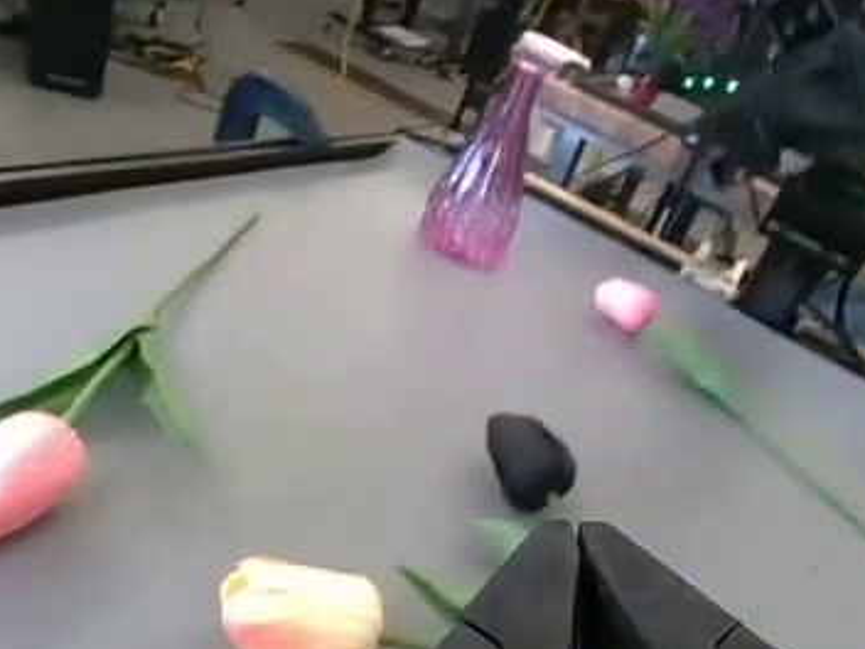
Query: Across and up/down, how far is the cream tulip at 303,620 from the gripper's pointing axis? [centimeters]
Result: Left by 7 centimeters, down by 7 centimeters
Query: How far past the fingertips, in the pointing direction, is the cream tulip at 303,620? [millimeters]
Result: 98 millimeters
